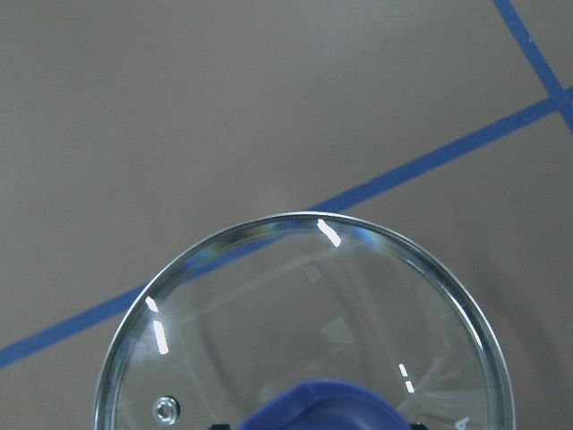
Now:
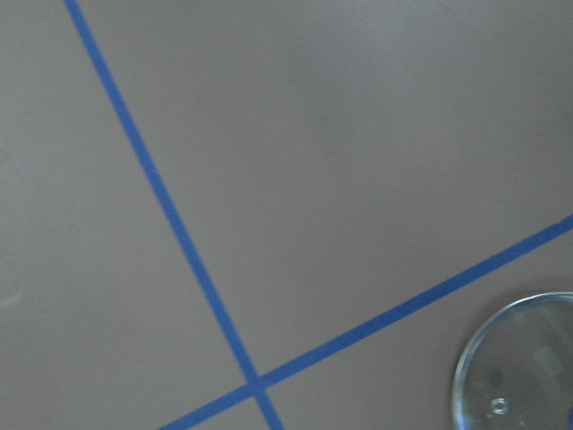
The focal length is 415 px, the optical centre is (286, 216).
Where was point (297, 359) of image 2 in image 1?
[12, 352]
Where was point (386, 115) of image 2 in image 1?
[161, 40]
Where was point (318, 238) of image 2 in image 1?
[56, 194]
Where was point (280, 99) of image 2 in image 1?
[30, 19]
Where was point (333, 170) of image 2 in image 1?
[86, 108]
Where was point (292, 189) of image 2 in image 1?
[30, 130]
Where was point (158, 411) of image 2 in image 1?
out of view
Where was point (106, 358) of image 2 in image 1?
out of view
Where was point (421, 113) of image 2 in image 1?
[206, 39]
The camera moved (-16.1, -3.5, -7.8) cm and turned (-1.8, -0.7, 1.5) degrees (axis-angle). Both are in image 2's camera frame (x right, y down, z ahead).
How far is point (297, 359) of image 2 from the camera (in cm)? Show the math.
Same point in image 1: (12, 352)
Lens distortion: small
Without the rotation = (12, 352) rotated by (1.8, 0.7, -1.5) degrees = (25, 344)
Shift in x = 25 - 297 = -272 px
Pixels from centre = 25 - 286 = -261 px
Depth = (focal length * move right - pixels from centre * move ahead) / shift = (415 * (-16.1) - (-261) * (-7.8)) / (-272) = (-6681.5 - 2035.8) / (-272) = -8717.3 / (-272) = 32.0 cm
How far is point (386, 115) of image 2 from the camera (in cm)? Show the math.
Same point in image 1: (161, 40)
Lens distortion: small
Without the rotation = (161, 40) rotated by (1.8, 0.7, -1.5) degrees = (160, 28)
Shift in x = 160 - 386 = -226 px
Pixels from centre = 160 - 286 = -126 px
Depth = (focal length * move right - pixels from centre * move ahead) / shift = (415 * (-16.1) - (-126) * (-7.8)) / (-226) = (-6681.5 - 982.8) / (-226) = -7664.3 / (-226) = 33.9 cm
